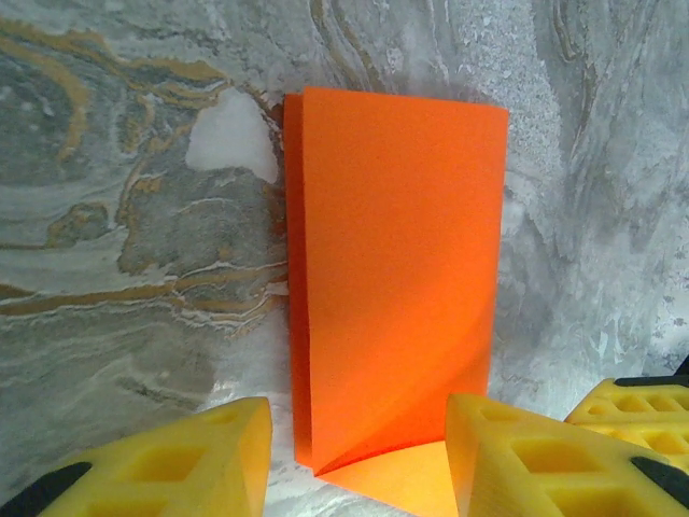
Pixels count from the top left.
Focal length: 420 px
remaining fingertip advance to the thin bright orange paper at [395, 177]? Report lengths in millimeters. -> Roughly 44 millimeters
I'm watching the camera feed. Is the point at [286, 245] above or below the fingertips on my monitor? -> Above
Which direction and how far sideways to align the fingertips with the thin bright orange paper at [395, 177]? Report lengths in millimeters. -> 11 millimeters to the right
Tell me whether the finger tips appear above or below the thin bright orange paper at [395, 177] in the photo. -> Below
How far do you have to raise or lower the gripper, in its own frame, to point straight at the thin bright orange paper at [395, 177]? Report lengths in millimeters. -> 42 millimeters up
